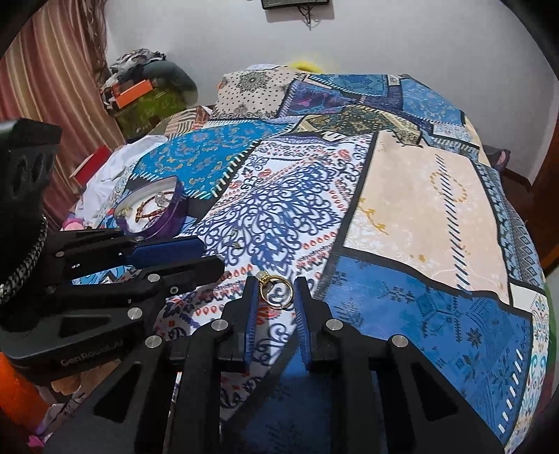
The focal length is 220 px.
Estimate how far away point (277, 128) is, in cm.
38.8
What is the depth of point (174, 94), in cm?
135.5
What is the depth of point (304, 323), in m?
0.08
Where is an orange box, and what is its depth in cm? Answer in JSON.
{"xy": [144, 87], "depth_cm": 105.7}
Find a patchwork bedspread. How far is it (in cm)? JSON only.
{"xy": [363, 186], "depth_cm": 17.5}
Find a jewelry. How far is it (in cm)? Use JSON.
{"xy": [265, 278], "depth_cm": 13.5}
